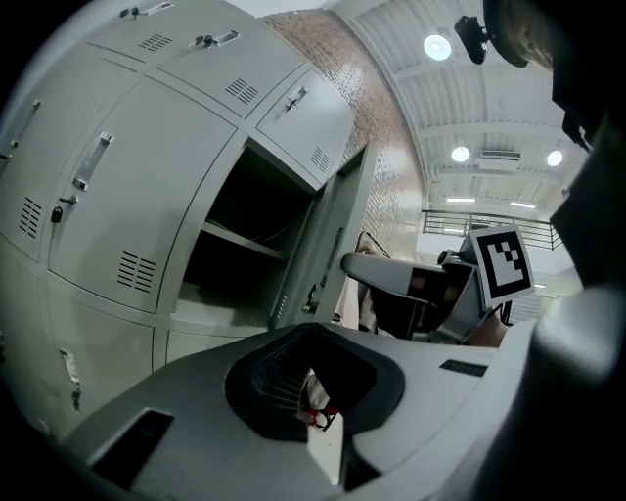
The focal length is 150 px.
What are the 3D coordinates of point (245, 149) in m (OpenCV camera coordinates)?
(-0.162, -0.242, 0.304)

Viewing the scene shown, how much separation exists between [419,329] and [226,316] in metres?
0.402

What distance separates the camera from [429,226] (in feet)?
13.325

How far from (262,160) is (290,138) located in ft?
0.325

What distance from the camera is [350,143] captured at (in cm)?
118.9

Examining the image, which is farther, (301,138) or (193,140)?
(301,138)

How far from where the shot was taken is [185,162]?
0.199m

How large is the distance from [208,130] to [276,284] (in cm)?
41.4

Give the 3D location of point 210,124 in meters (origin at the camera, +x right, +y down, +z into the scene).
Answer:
(-0.202, -0.248, 0.210)

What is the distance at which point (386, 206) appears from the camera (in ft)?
6.255

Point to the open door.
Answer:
(328, 246)

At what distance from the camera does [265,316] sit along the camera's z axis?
1.352 feet

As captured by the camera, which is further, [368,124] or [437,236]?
[437,236]

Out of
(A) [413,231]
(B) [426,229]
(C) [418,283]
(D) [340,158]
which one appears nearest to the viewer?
(C) [418,283]

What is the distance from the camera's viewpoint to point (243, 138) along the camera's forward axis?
262mm

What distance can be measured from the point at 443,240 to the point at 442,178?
2.768 meters

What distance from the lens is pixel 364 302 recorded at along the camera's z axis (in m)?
1.038

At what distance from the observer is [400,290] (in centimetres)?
11.4
